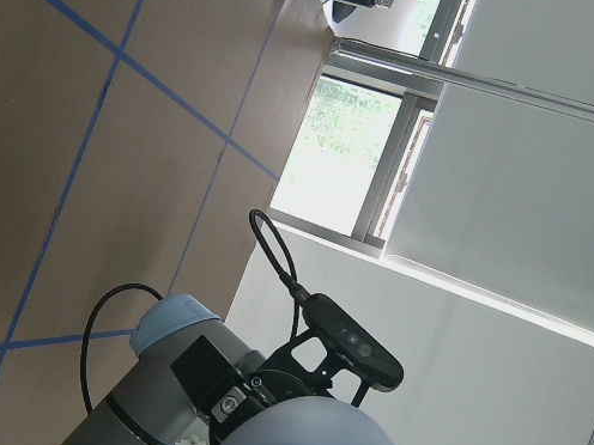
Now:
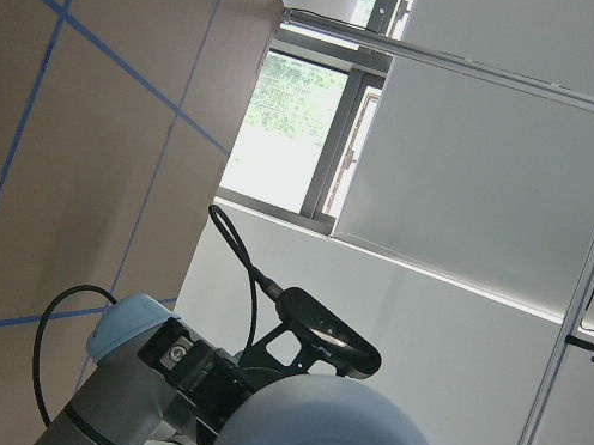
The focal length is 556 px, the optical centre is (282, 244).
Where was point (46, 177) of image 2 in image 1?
[100, 204]
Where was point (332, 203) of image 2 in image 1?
[384, 226]
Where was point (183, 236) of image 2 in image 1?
[232, 259]
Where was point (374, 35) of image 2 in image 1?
[424, 62]
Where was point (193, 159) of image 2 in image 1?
[242, 185]
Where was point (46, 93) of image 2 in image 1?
[102, 127]
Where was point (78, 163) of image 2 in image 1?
[131, 191]
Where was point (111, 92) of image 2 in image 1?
[164, 124]
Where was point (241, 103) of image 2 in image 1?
[290, 130]
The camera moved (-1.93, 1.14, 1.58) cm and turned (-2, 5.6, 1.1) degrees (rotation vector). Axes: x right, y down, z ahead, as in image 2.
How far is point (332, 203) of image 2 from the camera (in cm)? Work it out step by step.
In image 1: (384, 226)
Lens distortion: small
Without the rotation = (384, 226) rotated by (2, -5.6, -1.1) degrees = (328, 205)
Disparity in x = 328 − 332 = -4 px, too small to triangulate
Depth ≈ 283.7 cm
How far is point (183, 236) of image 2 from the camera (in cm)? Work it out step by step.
In image 1: (232, 259)
Lens distortion: small
Without the rotation = (232, 259) rotated by (2, -5.6, -1.1) degrees = (177, 241)
Disparity in x = 177 − 183 = -6 px, too small to triangulate
Depth ≈ 131.4 cm
